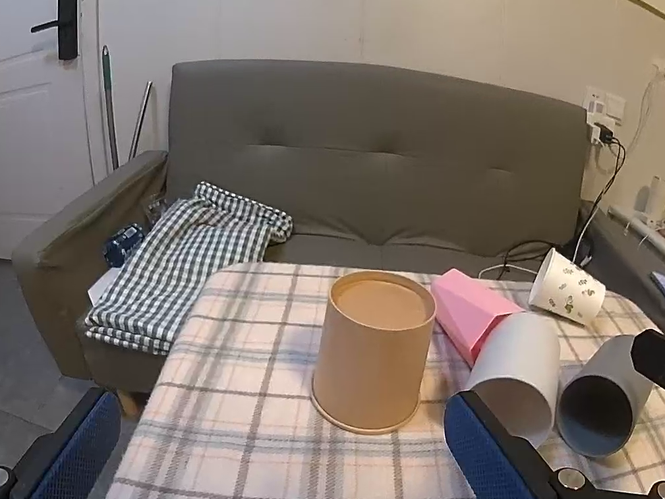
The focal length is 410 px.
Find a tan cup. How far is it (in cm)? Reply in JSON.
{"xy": [372, 351], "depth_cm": 24.2}
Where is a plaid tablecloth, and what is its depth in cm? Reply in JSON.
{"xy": [282, 493], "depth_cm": 22.5}
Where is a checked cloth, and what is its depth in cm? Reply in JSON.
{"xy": [178, 263], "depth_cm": 79.9}
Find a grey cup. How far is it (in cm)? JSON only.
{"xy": [600, 397], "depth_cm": 26.8}
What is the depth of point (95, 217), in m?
0.82
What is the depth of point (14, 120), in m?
1.20
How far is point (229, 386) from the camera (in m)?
0.30
